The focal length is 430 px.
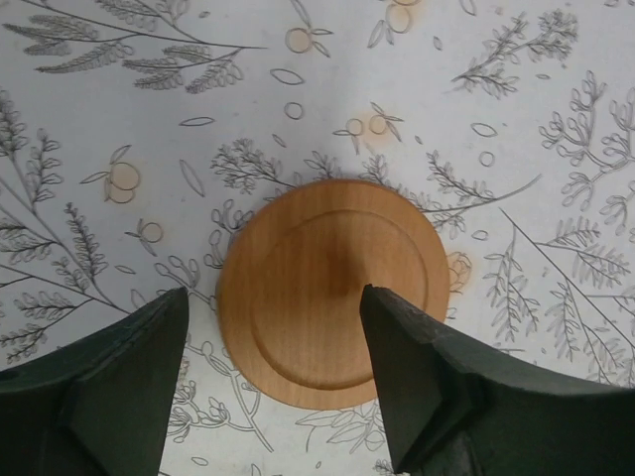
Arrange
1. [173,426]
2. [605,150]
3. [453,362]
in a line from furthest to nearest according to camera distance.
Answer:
[605,150] > [173,426] > [453,362]

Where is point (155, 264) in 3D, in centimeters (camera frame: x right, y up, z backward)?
(-5.6, -0.9, -14.4)

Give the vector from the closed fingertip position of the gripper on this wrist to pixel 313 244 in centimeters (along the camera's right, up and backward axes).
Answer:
(1.2, 1.8, -0.5)

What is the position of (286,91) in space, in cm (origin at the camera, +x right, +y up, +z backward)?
(-1.1, 5.0, -14.5)

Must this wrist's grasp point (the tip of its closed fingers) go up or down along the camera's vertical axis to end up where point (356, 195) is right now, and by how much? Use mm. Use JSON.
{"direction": "up", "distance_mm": 35}

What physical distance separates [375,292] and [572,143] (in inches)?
4.39

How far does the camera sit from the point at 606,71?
0.180m

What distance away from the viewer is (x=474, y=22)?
0.523 feet

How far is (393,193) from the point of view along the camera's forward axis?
158 millimetres

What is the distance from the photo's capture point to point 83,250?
13.6 cm

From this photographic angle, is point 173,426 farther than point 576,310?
No

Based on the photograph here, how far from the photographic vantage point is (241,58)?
139 mm

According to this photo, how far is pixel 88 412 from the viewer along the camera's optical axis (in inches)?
2.57

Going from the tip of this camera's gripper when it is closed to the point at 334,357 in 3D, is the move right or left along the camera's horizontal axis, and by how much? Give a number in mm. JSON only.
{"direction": "right", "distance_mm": 20}

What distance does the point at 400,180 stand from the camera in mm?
164

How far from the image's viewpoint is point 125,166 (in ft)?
0.443

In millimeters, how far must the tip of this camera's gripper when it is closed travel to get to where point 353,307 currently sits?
31

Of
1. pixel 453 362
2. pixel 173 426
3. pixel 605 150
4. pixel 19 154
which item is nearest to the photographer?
pixel 453 362

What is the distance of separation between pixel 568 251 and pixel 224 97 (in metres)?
0.158

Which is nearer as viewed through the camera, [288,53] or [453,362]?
[453,362]

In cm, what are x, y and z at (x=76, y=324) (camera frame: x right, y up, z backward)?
(-8.3, -3.0, -14.0)

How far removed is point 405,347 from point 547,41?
0.137m

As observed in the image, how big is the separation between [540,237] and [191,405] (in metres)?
0.158

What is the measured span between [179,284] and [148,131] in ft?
0.174

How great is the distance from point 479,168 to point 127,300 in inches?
5.57

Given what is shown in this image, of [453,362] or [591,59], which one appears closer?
[453,362]

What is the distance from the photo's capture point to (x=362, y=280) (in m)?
0.161
